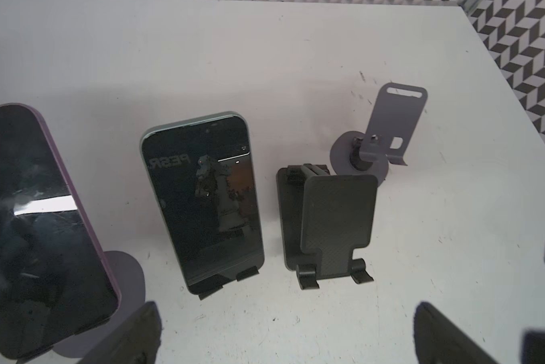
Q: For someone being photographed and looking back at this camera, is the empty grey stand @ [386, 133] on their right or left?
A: left
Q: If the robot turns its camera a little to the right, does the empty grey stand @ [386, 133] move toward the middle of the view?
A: yes
